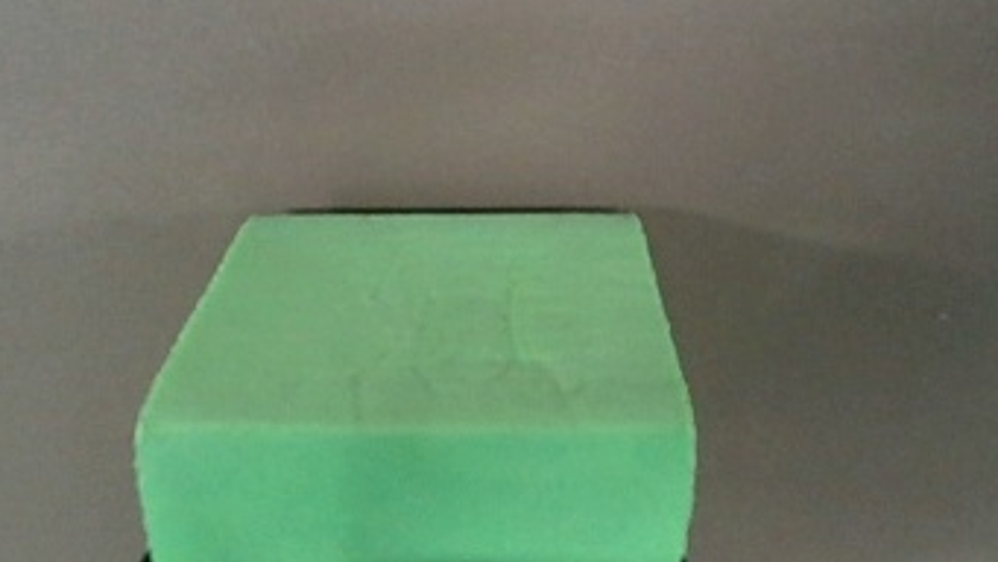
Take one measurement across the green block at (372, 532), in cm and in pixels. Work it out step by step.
Physical size ≈ 5.7 cm
Edges: (147, 532), (686, 532)
Apparent size = 686 - 147 = 539 px
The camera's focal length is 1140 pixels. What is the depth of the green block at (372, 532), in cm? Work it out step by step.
Depth = focal length × physical size / apparent size = 1140 × 5.7 / 539 = 12.1 cm
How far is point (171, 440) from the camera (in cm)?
11.5
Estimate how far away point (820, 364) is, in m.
0.185
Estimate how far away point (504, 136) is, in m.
0.171
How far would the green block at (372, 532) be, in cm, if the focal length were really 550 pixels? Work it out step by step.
Depth = focal length × physical size / apparent size = 550 × 5.7 / 539 = 5.8 cm
